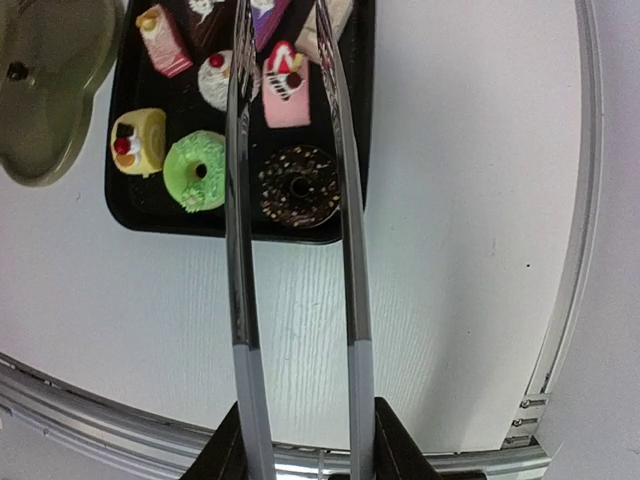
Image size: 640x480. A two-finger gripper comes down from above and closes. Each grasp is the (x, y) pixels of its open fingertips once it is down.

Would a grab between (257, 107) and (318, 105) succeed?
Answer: Yes

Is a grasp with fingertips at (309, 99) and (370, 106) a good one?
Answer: No

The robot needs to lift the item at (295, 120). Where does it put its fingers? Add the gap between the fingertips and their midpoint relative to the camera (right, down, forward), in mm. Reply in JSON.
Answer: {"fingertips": [[253, 91], [322, 88]], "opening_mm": 56, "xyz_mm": [-20, -121, 257]}

